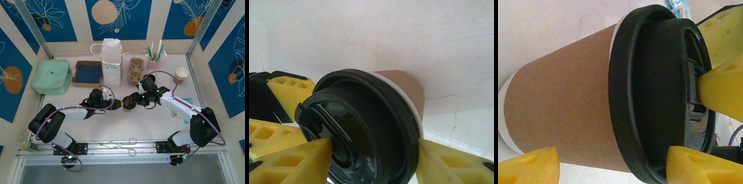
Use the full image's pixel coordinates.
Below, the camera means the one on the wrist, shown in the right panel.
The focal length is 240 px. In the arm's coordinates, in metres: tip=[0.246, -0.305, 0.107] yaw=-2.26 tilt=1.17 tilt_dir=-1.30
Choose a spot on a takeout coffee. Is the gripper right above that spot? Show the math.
Takeout coffee: pixel (566, 106)
Spot straight below the gripper: (612, 159)
Gap right in the picture ~ -0.009 m
Gap up in the picture ~ 0.022 m
Picture right, in the arm's axes = (cos(yaw), sin(yaw)) = (cos(-2.26), sin(-2.26)) = (-0.636, -0.772)
Picture up, in the arm's axes = (-sin(yaw), cos(yaw)) = (0.772, -0.636)
Move = gap right * picture right + gap up * picture up = -0.009 * (-0.636, -0.772) + 0.022 * (0.772, -0.636) = (0.023, -0.007) m
New position = tip + move = (0.246, -0.305) + (0.023, -0.007) = (0.269, -0.312) m
Distance to move = sqrt(0.023**2 + (-0.007)**2) = 0.024 m
Lined up (within 0.02 m)? 0.024 >= 0.02, so no
